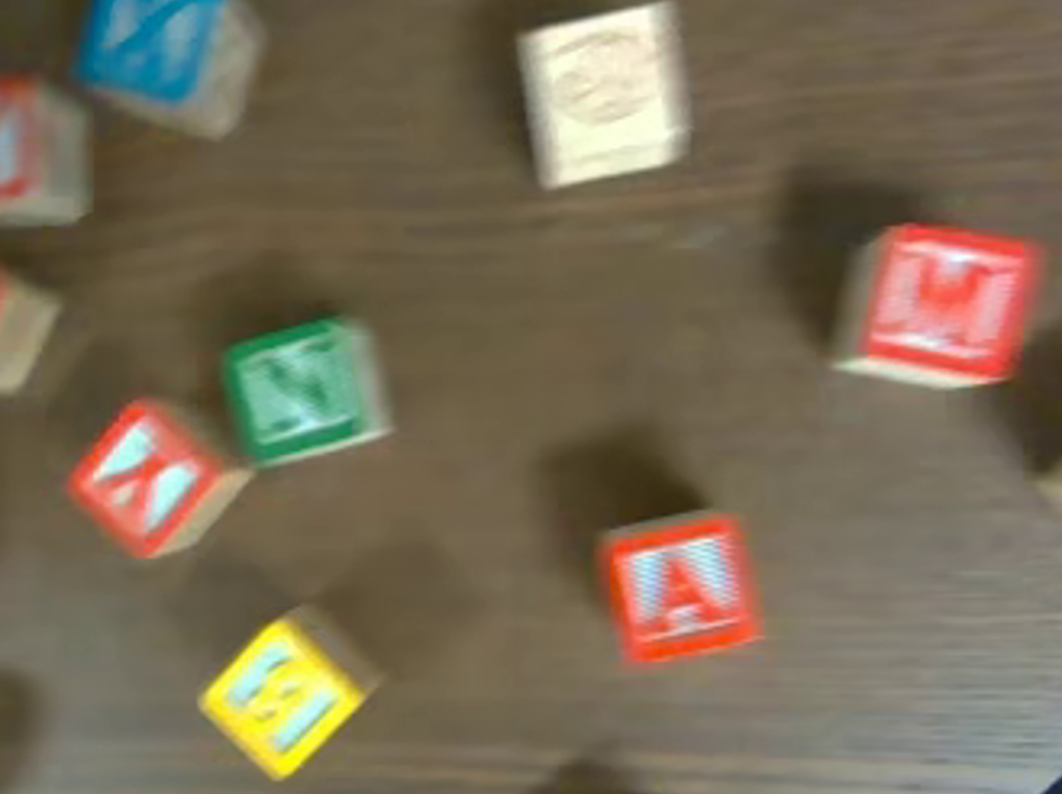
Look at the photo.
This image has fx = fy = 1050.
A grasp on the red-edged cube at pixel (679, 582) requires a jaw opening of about 3 cm.
